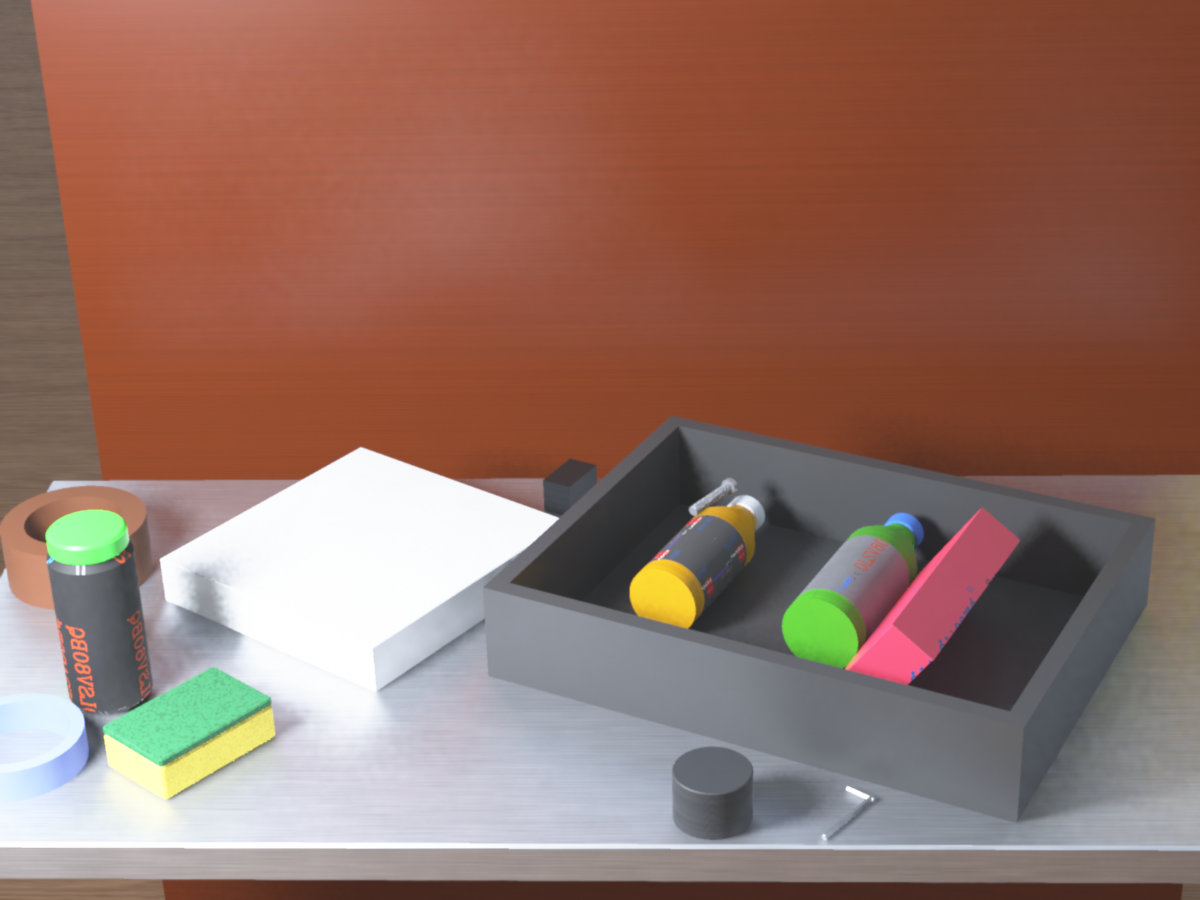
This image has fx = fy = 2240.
For the log: distance between the hex key @ (853, 812) and the bottle @ (697, 563)?
Answer: 0.26 m.
What is the direct line distance between the box @ (355, 565) and the cylinder @ (712, 793)?
Answer: 0.39 m.
What's the spatial distance between the spot at (683, 485) and the spot at (575, 308)?
Answer: 0.25 m.
From the camera, how far is the hex key @ (853, 812)?
Answer: 1.46 m.
Is the cylinder @ (712, 793) or the bottle @ (697, 563) the nearer one?
Answer: The cylinder.
